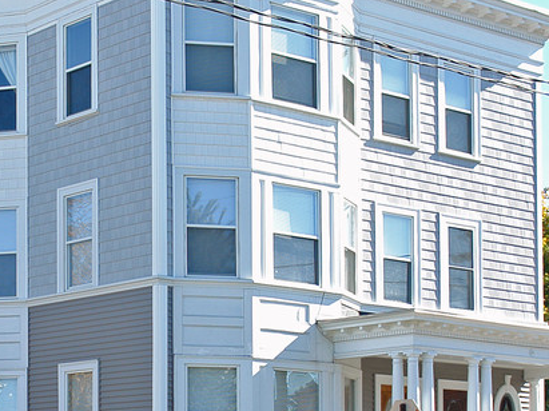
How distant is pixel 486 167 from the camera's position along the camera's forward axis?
29082mm

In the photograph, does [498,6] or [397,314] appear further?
[498,6]

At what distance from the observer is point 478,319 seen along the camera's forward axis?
78.4ft

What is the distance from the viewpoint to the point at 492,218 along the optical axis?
1145 inches

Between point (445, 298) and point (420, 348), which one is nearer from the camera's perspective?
point (420, 348)

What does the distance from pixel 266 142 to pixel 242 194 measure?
1040 mm

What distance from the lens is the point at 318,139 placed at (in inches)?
974

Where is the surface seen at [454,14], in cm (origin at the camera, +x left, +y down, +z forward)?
(-360, -386, 2849)

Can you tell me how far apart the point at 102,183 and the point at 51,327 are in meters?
2.84

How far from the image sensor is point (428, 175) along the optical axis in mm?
27757

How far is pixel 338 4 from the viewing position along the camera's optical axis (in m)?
25.4

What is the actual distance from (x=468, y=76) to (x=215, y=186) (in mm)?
7522

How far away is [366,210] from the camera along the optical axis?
86.5ft

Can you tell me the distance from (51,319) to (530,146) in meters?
11.3

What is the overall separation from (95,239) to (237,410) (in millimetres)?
3926

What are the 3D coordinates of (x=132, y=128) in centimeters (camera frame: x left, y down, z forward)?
(241, -132, 2356)

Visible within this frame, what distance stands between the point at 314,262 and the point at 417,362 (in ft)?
8.68

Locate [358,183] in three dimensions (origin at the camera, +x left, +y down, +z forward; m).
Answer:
(-1.55, -0.41, 26.11)

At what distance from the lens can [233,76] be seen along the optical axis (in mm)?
23822

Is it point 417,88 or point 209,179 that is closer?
point 209,179

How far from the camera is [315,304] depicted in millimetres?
24264
